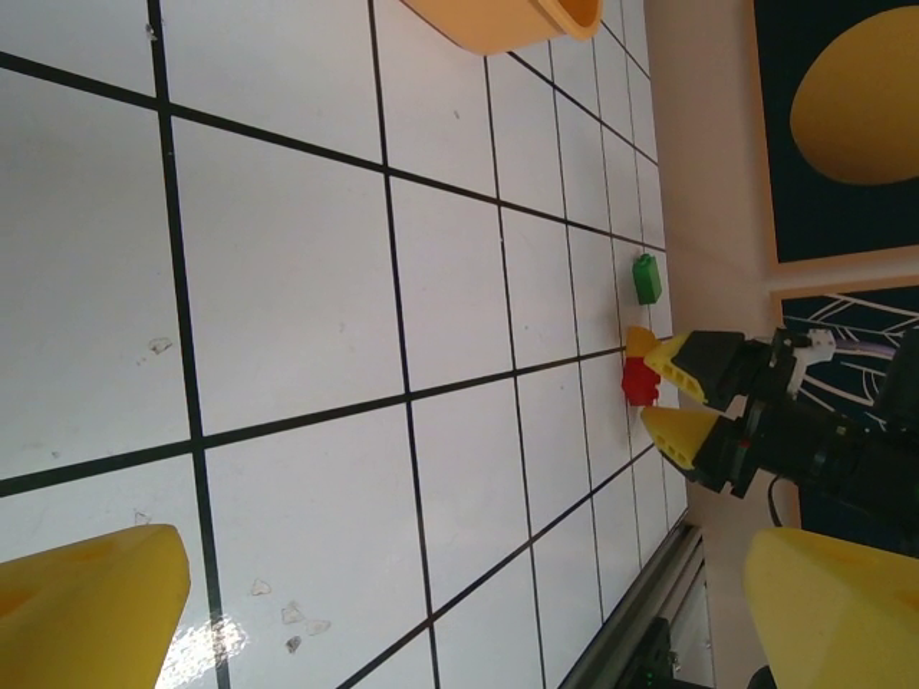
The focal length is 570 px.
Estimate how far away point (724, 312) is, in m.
0.674
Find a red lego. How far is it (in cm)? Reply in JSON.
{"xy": [638, 381], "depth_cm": 49.9}
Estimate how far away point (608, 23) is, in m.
0.533
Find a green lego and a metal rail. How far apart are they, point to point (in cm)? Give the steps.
Green lego: pixel (646, 277), depth ≈ 54.3 cm
Metal rail: pixel (632, 632), depth ≈ 45.8 cm
Gap across the image ≈ 30.1 cm
Depth gap = 54.3 - 45.8 = 8.5 cm
Total distance = sqrt(gap across the image^2 + depth gap^2) = sqrt(30.1^2 + 8.5^2) = 31.3 cm
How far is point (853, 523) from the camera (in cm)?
62.1
